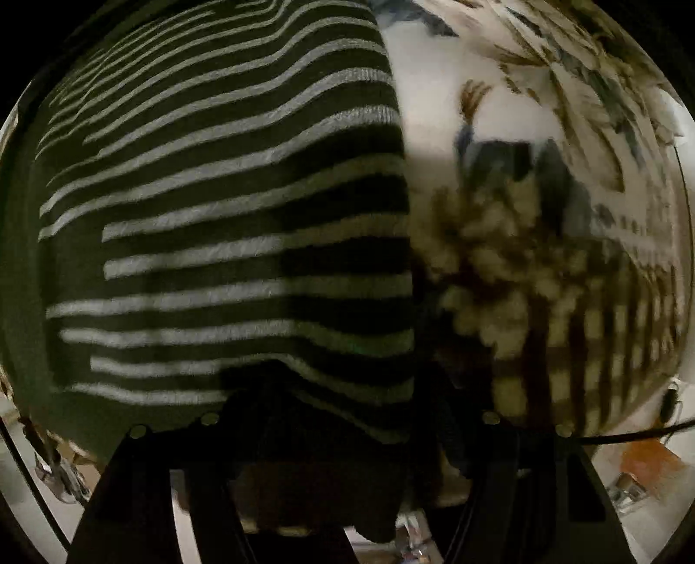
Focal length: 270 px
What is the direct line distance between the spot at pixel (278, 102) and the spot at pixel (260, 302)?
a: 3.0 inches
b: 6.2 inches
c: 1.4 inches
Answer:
a
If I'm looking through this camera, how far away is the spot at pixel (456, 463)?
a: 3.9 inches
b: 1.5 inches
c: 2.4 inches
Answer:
c
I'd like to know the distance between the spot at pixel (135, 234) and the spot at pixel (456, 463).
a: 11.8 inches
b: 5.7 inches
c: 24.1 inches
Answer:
b
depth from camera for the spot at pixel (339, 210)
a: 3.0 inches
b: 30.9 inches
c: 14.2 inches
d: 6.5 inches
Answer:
a
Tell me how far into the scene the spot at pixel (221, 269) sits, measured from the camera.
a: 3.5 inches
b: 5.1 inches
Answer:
a
